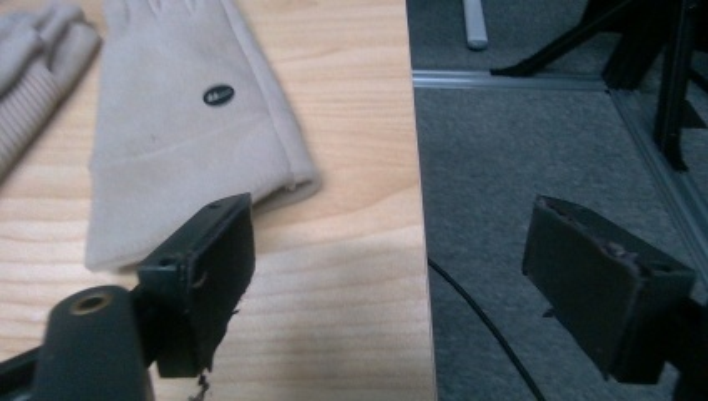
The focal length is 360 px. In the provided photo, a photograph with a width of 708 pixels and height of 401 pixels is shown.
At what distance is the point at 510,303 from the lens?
0.81 m

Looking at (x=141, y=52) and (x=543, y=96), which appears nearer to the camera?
(x=141, y=52)

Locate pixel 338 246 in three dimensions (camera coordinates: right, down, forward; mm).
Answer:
(-5, 17, 131)

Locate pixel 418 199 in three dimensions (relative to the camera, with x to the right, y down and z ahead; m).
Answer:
(0.025, 0.000, 0.142)

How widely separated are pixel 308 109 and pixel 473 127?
1.08m

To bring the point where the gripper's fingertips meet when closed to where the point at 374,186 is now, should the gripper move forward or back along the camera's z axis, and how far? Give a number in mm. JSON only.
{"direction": "forward", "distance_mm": 35}

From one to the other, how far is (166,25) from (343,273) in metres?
0.18

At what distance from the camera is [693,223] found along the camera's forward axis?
2.997 ft

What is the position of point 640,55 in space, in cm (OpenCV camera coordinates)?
(87.3, -43.8, 109.6)

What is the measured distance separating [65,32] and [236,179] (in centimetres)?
18.5

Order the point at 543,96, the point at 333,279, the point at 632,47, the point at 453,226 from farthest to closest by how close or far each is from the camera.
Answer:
the point at 543,96 → the point at 632,47 → the point at 453,226 → the point at 333,279

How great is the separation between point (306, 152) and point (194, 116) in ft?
0.18

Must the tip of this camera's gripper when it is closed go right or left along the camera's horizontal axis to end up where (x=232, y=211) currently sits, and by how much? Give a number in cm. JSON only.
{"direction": "left", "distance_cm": 3.7}

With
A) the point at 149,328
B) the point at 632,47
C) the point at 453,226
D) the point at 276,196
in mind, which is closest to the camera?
the point at 149,328

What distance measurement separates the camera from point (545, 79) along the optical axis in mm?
1313

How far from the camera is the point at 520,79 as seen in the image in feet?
4.32

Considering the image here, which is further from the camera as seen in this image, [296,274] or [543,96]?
[543,96]

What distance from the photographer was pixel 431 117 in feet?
3.93

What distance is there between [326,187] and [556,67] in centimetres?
151.1

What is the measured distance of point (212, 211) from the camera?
84mm

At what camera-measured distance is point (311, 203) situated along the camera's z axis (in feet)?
0.47

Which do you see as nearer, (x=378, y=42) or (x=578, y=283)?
(x=578, y=283)

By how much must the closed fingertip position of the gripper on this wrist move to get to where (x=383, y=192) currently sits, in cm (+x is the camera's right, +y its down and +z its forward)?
(0.3, -0.9, 3.3)

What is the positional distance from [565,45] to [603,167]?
0.43 m

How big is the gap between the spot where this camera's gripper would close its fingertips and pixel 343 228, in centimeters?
2.7

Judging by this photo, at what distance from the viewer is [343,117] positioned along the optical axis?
177 millimetres

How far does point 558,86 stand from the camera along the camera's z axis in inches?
50.79
